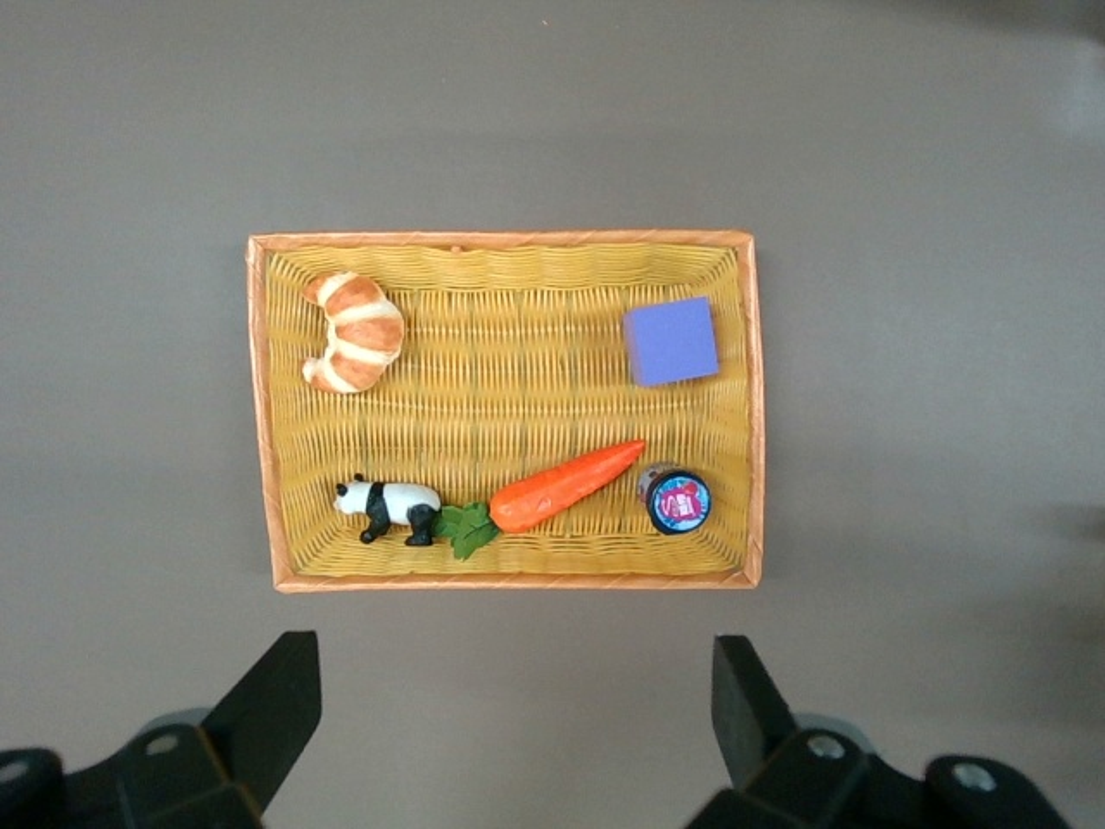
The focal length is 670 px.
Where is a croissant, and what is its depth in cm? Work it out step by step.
Position in the image: (366, 329)
Opposite edges: (352, 393), (355, 274)
Span in pixels = √((355 − 352)² + (393 − 274)²) = 119 px
Real span ≈ 9.6 cm
Distance from the camera = focal length × real span / span in pixels = 670 × 9.6 / 119 = 54.1 cm
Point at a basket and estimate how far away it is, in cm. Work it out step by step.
Position in the image: (508, 384)
Opposite edges: (256, 413), (761, 408)
Span in pixels = √((761 − 256)² + (413 − 408)²) = 505 px
Real span ≈ 39.8 cm
Distance from the camera = focal length × real span / span in pixels = 670 × 39.8 / 505 = 52.8 cm
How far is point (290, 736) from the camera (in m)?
0.136
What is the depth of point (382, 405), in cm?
58.4
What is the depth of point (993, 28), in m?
0.568
